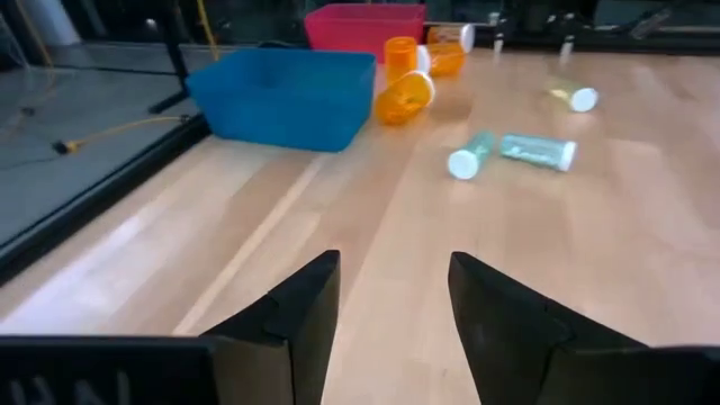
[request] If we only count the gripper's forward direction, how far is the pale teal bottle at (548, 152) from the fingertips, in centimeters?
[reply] Looking down the gripper's axis, the fingertips are behind the pale teal bottle at (548, 152) by 23.3 cm.
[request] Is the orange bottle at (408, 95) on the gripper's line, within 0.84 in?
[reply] No
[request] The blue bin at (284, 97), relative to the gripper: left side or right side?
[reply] To bring the tool in line with the blue bin at (284, 97), nudge it left.
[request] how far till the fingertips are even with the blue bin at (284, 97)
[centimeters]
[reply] Along where the gripper points, the separation between its tips and the blue bin at (284, 97) is 26.9 cm.
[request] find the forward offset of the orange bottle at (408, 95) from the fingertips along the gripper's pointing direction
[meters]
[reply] Along the tool axis, the orange bottle at (408, 95) sits beyond the tool tip by 0.344 m.
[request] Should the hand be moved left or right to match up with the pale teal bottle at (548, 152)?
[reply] With the gripper as reference, the pale teal bottle at (548, 152) sits to the right.
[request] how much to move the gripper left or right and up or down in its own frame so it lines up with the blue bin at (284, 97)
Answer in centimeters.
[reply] To line the gripper up with the blue bin at (284, 97) in its own frame, it should move 8.8 cm left and 3.4 cm up.
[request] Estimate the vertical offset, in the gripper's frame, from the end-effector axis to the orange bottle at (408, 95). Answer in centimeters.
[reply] The up/down move of the end effector in its own frame that lines it up with the orange bottle at (408, 95) is 3.2 cm up.
